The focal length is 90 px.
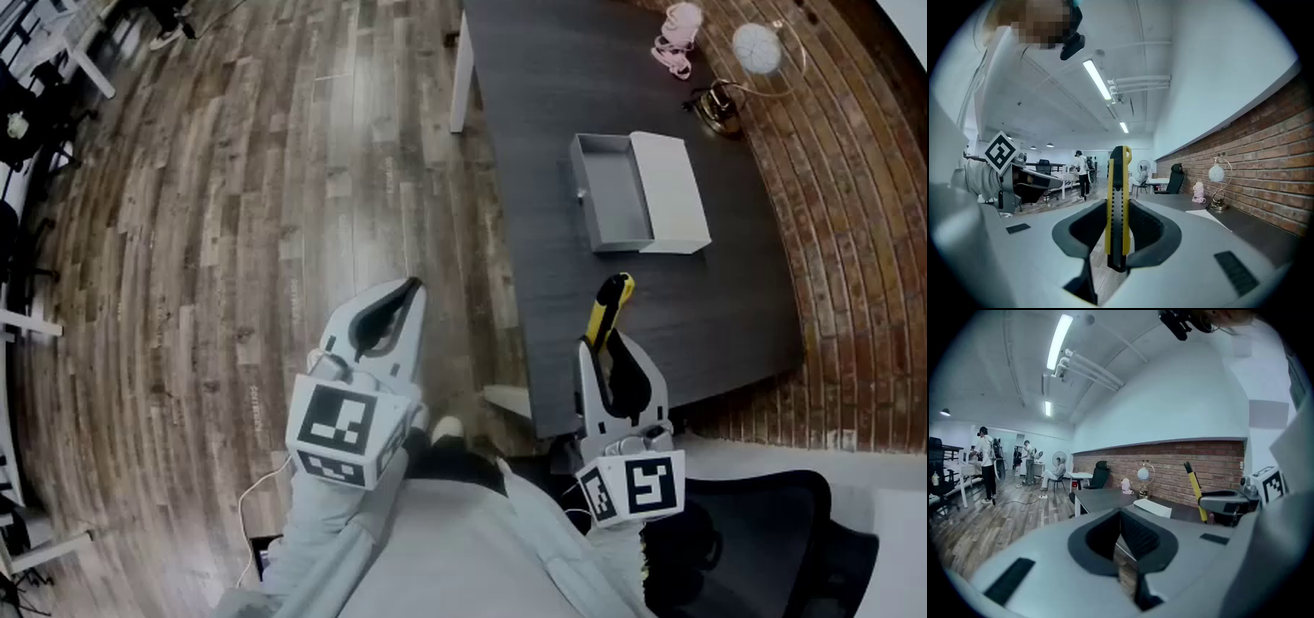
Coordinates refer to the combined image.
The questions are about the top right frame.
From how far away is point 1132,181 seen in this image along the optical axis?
125.03 inches

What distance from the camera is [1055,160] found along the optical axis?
16.316 ft

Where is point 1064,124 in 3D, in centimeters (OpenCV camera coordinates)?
(-287.2, -164.4, 416.5)

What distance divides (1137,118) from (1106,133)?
84.46 inches

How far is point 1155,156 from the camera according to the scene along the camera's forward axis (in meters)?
4.40

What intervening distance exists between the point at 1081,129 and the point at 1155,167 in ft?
15.19

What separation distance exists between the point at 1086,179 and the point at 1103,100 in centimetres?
256.4

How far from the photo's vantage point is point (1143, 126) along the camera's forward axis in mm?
4377

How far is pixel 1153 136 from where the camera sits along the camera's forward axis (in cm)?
492.0

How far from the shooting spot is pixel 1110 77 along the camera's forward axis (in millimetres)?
1721

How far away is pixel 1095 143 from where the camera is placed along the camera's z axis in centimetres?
519.7

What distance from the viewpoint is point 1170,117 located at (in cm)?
175.7

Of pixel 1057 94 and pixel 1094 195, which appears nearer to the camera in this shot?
pixel 1057 94

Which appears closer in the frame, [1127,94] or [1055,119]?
[1127,94]

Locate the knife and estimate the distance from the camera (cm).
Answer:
(1118,198), 10.6 cm

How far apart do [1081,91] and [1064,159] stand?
4.11 m

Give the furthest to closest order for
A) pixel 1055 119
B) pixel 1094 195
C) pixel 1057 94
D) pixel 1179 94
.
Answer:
pixel 1055 119
pixel 1094 195
pixel 1057 94
pixel 1179 94

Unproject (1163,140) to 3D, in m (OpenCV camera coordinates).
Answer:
(1.293, -0.452, 2.504)
